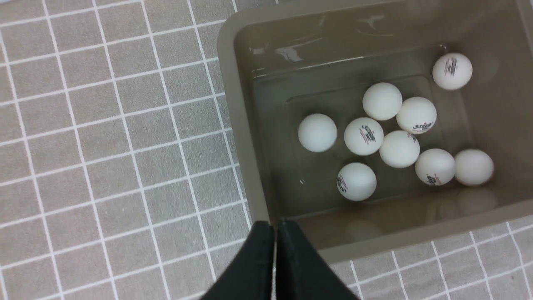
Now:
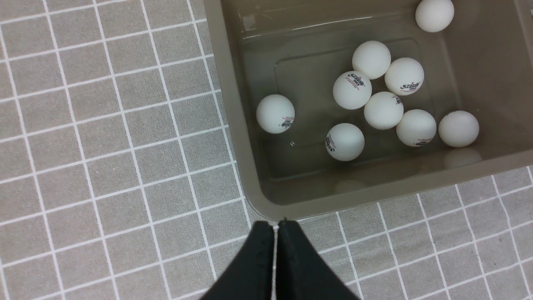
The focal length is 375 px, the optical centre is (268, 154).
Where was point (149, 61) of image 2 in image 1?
[159, 100]
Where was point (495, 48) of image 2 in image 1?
[508, 87]
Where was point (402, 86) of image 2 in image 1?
[414, 127]
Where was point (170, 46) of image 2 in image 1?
[181, 85]
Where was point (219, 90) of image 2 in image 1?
[229, 128]
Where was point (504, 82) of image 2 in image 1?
[517, 122]
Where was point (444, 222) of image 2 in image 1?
[456, 260]
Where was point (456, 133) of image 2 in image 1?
[470, 173]
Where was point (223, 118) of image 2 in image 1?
[233, 157]
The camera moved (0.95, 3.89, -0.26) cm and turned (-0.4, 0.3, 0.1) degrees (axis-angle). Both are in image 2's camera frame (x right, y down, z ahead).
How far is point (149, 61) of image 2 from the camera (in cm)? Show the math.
In image 1: (159, 100)
Lens distortion: small
With the camera's turn undone = (159, 100) rotated by (0.4, -0.3, -0.1) degrees = (157, 97)
Disparity in y = 97 - 61 = 36 px
Pixels from centre = 97 - 154 = -57 px
Depth = (focal length × move down - pixels from centre × move ahead) / disparity = (375 × 3.89 - (-57) × (-0.26)) / 36 = (1458.75 - 14.82) / 36 = 1443.93 / 36 = 40.1 cm
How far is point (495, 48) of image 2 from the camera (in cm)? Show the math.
In image 1: (508, 87)
Lens distortion: small
With the camera's turn undone = (508, 87) rotated by (0.4, -0.3, -0.1) degrees = (505, 84)
Disparity in y = 84 - 48 = 36 px
Pixels from centre = 84 - 154 = -70 px
Depth = (focal length × move down - pixels from centre × move ahead) / disparity = (375 × 3.89 - (-70) × (-0.26)) / 36 = (1458.75 - 18.2) / 36 = 1440.55 / 36 = 40.0 cm
